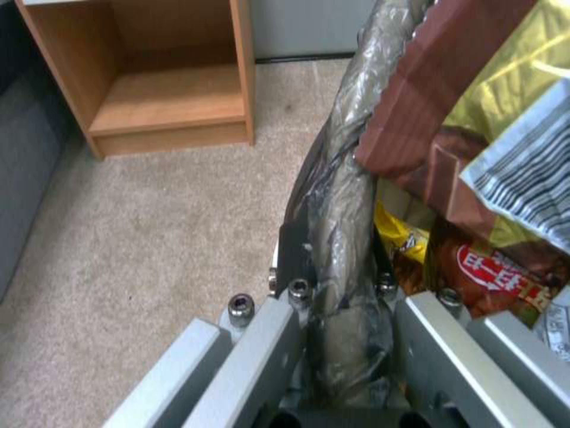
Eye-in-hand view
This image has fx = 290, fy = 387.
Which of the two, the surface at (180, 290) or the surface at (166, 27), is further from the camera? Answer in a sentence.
The farther one is the surface at (166, 27).
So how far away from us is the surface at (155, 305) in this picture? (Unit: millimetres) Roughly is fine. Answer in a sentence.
It's about 516 millimetres away.
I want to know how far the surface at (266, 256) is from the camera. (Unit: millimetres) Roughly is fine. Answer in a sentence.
It's roughly 560 millimetres from the lens.
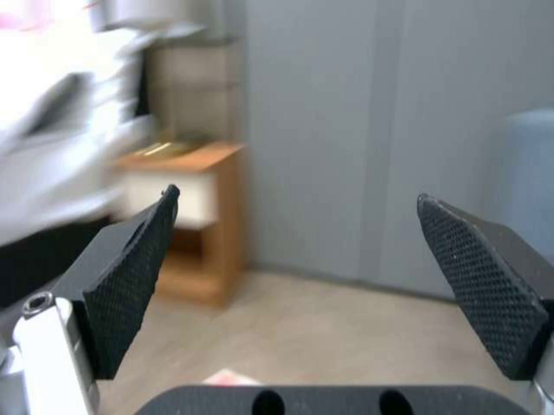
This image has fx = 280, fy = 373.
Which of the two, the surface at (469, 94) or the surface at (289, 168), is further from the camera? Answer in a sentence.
The farther one is the surface at (289, 168).
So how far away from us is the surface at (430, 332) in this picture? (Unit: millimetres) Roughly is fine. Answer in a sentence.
It's about 961 millimetres away.
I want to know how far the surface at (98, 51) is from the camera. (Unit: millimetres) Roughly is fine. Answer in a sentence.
It's roughly 1093 millimetres from the lens.
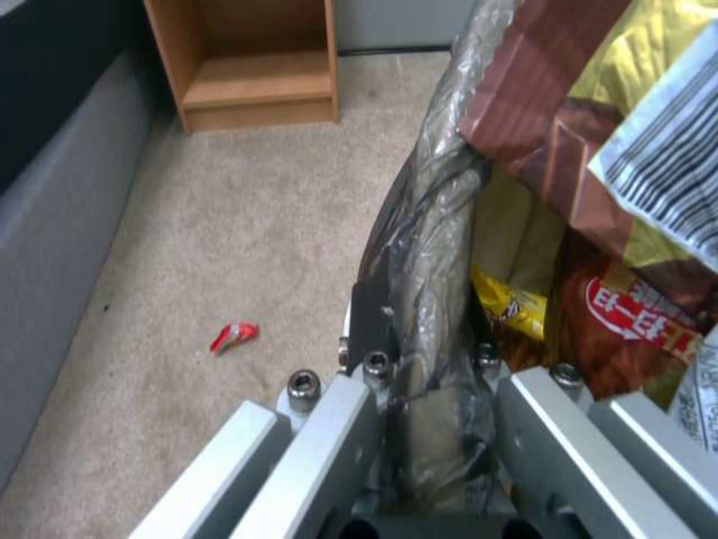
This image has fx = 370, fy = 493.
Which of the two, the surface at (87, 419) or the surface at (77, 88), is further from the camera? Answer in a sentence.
The farther one is the surface at (77, 88).
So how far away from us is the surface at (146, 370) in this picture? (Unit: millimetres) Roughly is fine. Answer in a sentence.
It's about 571 millimetres away.
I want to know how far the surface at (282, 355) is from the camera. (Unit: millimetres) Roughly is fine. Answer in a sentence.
It's roughly 580 millimetres from the lens.
